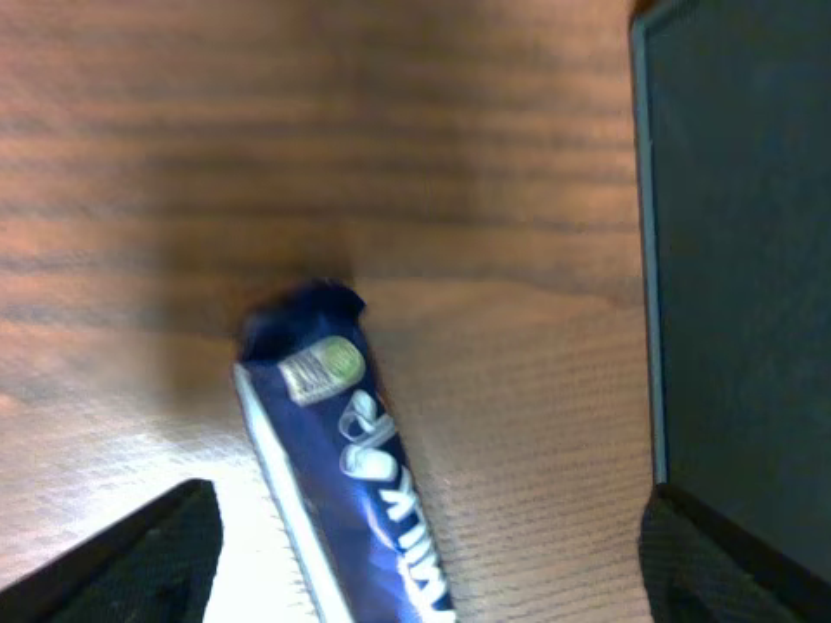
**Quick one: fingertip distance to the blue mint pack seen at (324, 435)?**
3.8 centimetres

